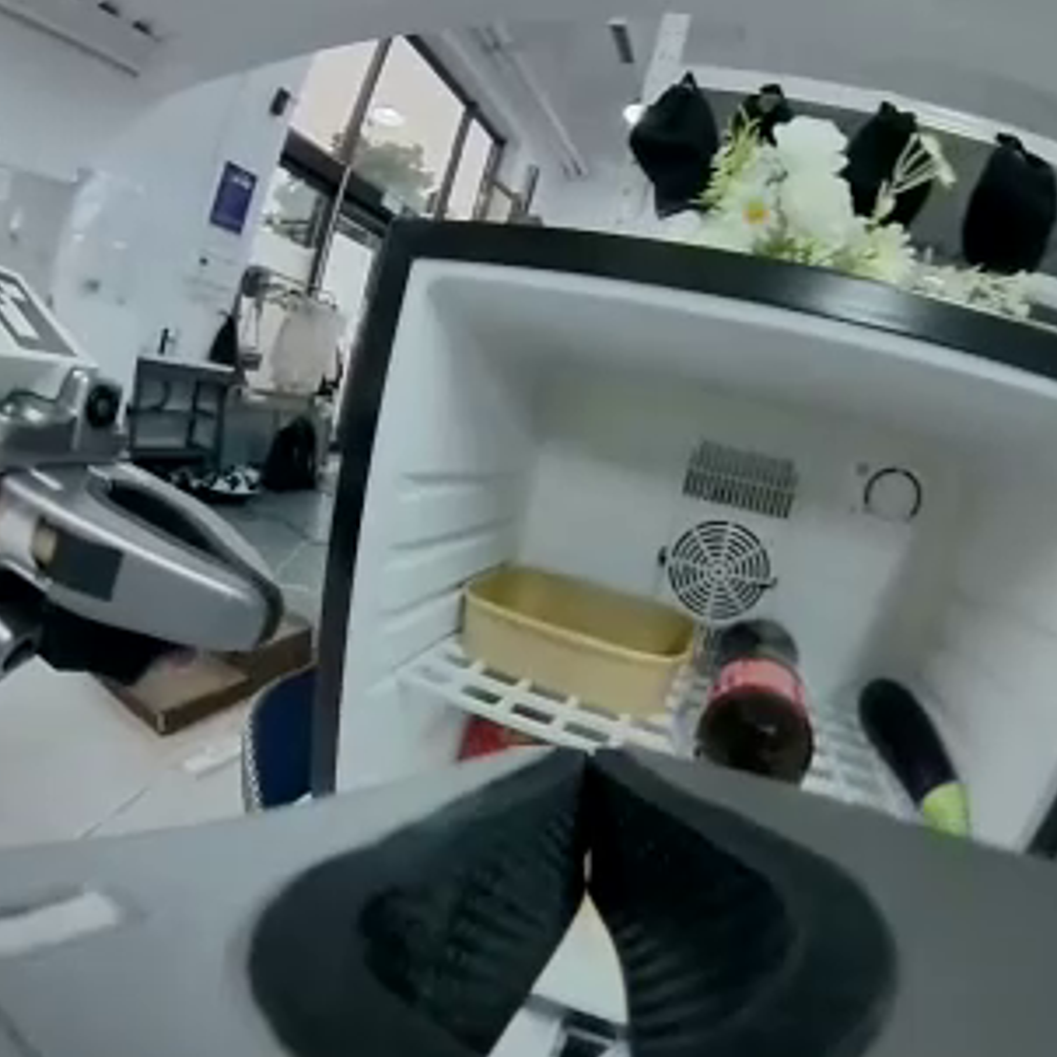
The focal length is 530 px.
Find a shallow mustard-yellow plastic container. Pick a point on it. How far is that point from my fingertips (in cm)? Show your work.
Where the fingertips would meet: pixel (559, 731), depth ≈ 10.7 cm
Shallow mustard-yellow plastic container: pixel (593, 642), depth ≈ 32.3 cm
Forward = object depth − fingertip depth = 32.3 − 10.7 = 21.6 cm
Right of the fingertips ≈ 0.8 cm
Down from the fingertips ≈ 4.7 cm
Distance = √(forward² + right² + down²) = √(21.6² + 0.8² + 4.7²) = 22.1 cm
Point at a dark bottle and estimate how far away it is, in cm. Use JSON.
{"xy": [754, 722], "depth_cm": 23.6}
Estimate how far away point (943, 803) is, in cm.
23.9
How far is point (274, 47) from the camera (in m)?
1.830
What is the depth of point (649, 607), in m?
0.423
